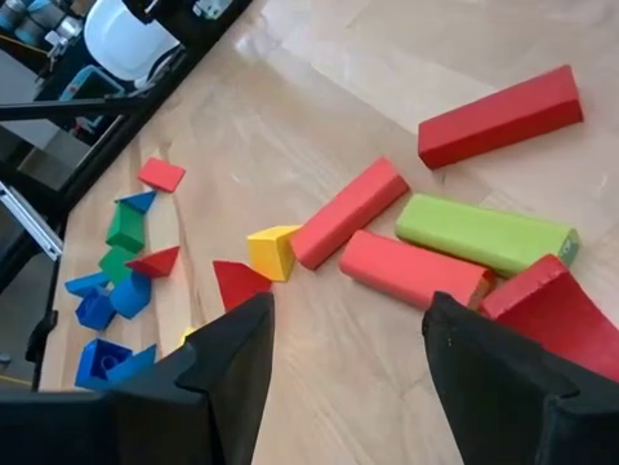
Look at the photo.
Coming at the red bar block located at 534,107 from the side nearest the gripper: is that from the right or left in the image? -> Left
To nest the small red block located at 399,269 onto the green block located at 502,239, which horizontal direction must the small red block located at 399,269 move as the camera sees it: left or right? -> Right
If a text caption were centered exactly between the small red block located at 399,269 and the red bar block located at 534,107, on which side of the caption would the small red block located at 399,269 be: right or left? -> Left
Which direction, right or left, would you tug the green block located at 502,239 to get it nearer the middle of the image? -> Left
